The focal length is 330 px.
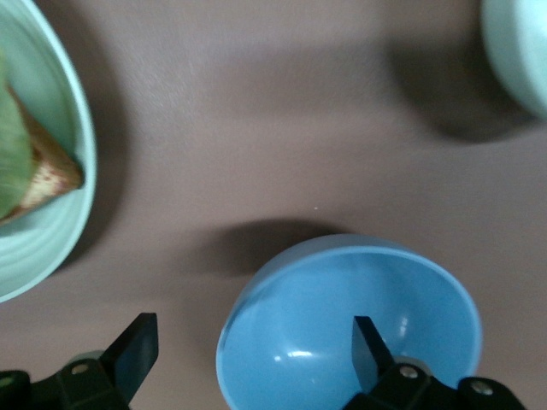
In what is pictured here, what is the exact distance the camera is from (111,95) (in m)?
0.172

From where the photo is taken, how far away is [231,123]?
0.180 metres

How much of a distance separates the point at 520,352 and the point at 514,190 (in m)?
0.132

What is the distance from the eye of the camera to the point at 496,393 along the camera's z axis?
0.092 meters

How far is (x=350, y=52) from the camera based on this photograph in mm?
170

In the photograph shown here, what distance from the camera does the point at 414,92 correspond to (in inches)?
7.01

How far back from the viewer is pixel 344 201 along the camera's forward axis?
7.80 inches

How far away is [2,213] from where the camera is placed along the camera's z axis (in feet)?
0.525

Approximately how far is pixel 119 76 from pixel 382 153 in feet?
0.483

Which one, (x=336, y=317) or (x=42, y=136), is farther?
(x=336, y=317)

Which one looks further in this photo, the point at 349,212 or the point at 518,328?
the point at 518,328

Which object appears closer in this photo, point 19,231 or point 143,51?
point 143,51

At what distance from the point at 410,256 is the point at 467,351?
0.235 ft

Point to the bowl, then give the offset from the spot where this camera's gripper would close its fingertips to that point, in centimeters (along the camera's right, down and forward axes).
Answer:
(359,289), offset (6.4, -1.0, 4.8)

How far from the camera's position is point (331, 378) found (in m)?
0.214

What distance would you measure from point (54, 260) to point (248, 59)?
0.145 m

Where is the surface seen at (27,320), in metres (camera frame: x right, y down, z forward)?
(-0.165, 0.074, 0.218)

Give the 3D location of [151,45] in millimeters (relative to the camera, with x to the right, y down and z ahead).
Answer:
(-62, -82, 165)
